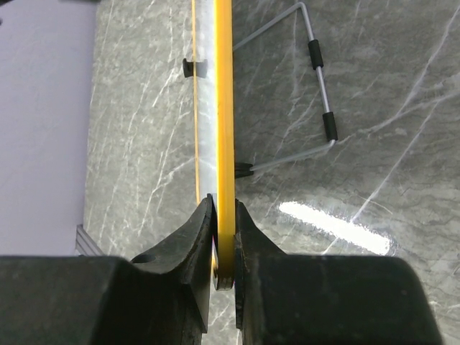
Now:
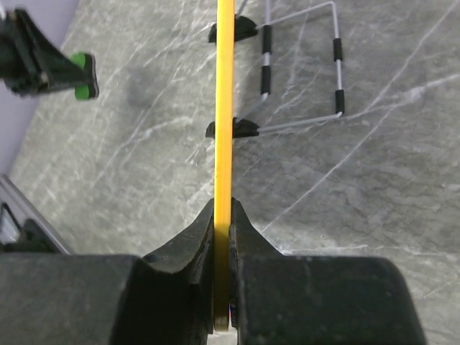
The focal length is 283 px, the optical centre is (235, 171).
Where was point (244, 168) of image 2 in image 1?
[266, 206]
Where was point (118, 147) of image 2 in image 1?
[151, 193]
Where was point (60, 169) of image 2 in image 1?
[113, 219]
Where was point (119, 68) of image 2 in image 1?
[135, 112]
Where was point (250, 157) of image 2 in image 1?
[269, 193]
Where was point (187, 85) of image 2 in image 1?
[193, 119]
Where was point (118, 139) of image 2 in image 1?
[149, 185]
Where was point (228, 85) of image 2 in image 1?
moved
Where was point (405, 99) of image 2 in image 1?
[453, 87]
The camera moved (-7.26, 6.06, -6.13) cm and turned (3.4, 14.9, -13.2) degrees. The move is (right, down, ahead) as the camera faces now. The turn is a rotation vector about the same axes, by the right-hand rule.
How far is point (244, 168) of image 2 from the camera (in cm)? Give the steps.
Match in image 1: (266, 206)
Lens distortion: small
Corrected for the turn = (266, 206) rotated by (-3.4, -14.9, 13.2) degrees = (182, 221)
Disparity in x = 182 - 244 = -62 px
Pixels from centre = 182 - 235 = -53 px
Depth = (focal length · move right - pixels from centre · move ahead) / disparity = (283 · (-7.26) - (-53) · (-6.13)) / (-62) = (-2054.58 - 324.89) / (-62) = -2379.47 / (-62) = 38.4 cm
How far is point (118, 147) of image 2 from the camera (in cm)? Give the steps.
Match in image 1: (151, 193)
Lens distortion: small
Corrected for the turn = (151, 193) rotated by (-3.4, -14.9, 13.2) degrees = (57, 182)
Disparity in x = 57 - 118 = -61 px
Pixels from centre = 57 - 235 = -178 px
Depth = (focal length · move right - pixels from centre · move ahead) / disparity = (283 · (-7.26) - (-178) · (-6.13)) / (-61) = (-2054.58 - 1091.14) / (-61) = -3145.72 / (-61) = 51.6 cm
